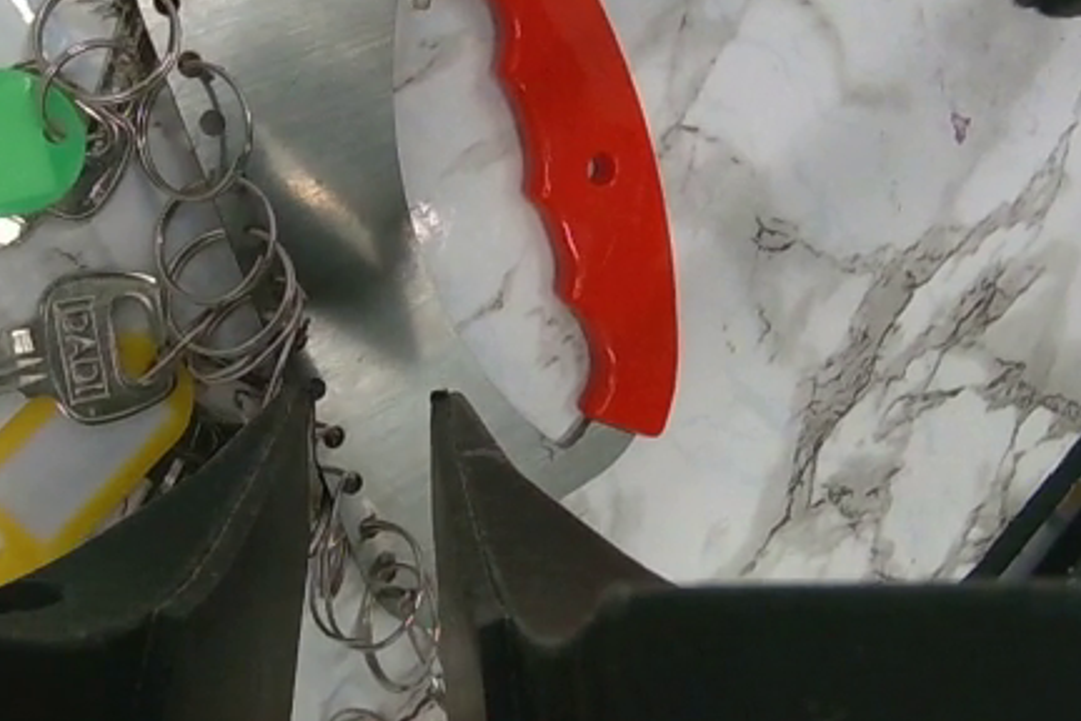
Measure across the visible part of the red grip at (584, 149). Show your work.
Real size ≈ 2.6 cm
Opposite edges: (525, 167), (645, 132)
Size in pixels = √((645 − 525)² + (167 − 132)²) = 125 px
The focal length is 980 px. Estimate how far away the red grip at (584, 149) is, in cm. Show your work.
Distance from the camera = focal length × real size ÷ size in pixels = 980 × 2.6 ÷ 125 = 20.4 cm
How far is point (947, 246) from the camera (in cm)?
25.3
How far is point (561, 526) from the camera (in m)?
0.093
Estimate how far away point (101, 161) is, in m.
0.161
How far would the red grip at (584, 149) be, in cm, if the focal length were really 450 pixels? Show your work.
Distance from the camera = focal length × real size ÷ size in pixels = 450 × 2.6 ÷ 125 = 9.4 cm
